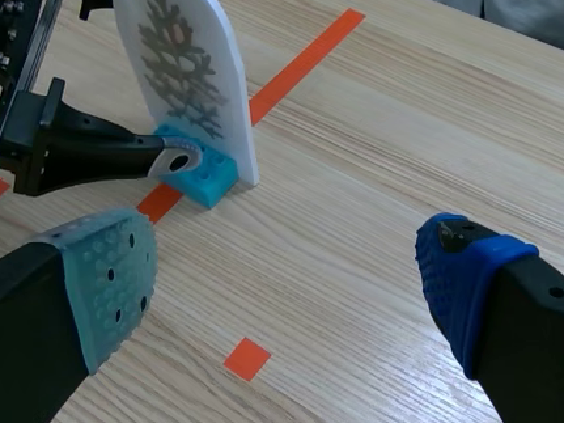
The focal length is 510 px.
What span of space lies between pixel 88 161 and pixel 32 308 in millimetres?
194

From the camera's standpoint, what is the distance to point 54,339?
0.101 meters

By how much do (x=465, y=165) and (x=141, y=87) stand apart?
0.779 feet

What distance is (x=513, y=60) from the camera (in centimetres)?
44.8

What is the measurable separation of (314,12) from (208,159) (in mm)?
220

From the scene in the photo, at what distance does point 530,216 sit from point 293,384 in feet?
0.669

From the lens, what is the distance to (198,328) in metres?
0.307

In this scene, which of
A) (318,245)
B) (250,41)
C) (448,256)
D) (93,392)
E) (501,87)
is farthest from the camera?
(250,41)

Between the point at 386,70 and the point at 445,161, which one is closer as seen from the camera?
the point at 445,161

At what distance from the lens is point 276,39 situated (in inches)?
18.31

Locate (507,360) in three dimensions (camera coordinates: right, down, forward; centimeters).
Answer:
(4.5, 3.0, 9.7)

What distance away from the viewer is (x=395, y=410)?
27.5cm

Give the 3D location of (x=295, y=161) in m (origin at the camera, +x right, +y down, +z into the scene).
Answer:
(0.010, -0.037, 0.381)

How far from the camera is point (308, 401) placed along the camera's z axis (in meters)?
0.280

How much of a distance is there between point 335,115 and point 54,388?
0.337 meters

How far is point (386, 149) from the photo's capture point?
15.24 inches

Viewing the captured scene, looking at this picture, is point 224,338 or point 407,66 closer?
point 224,338

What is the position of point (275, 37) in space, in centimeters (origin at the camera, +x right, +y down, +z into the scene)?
(-0.5, -15.7, 46.8)

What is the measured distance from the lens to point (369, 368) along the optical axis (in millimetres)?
289

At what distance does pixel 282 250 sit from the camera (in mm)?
337

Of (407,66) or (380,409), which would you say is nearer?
(380,409)

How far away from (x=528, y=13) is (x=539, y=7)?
0.042ft

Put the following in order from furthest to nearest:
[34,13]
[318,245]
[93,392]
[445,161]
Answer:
[445,161] → [318,245] → [93,392] → [34,13]
